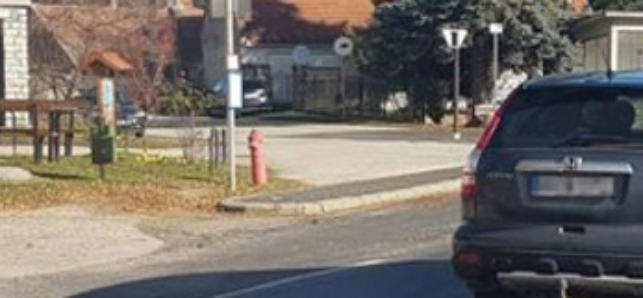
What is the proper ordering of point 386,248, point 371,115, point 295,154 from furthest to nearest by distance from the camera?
point 371,115 > point 295,154 > point 386,248

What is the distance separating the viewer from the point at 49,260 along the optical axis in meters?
16.3

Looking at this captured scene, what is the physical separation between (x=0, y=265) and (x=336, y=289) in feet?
13.3

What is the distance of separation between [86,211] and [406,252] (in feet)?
19.7

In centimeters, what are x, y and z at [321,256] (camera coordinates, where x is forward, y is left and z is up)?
(1599, 0, -103)

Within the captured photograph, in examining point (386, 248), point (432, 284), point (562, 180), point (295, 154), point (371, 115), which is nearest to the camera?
point (562, 180)

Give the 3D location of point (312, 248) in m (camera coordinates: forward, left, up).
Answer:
(16.77, 0.09, -1.01)

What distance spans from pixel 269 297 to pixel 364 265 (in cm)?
207

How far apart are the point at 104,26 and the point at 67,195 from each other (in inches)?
1180

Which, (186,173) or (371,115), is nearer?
(186,173)

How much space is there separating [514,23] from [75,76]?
12.5 m

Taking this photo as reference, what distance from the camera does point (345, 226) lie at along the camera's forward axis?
1937cm

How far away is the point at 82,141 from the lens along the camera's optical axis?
34.7 m

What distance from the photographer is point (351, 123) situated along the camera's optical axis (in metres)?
52.3

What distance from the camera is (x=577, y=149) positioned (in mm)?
9694

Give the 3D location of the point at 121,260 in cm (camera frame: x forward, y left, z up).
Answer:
(1641, 195, -109)

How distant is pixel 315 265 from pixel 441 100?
1439 inches

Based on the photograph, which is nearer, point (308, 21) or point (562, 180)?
point (562, 180)

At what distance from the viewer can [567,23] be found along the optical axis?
47622 millimetres

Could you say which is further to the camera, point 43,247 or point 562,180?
point 43,247

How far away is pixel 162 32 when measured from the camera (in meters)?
52.5

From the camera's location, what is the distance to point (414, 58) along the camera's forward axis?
4914 cm

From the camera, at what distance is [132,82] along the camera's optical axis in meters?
45.8
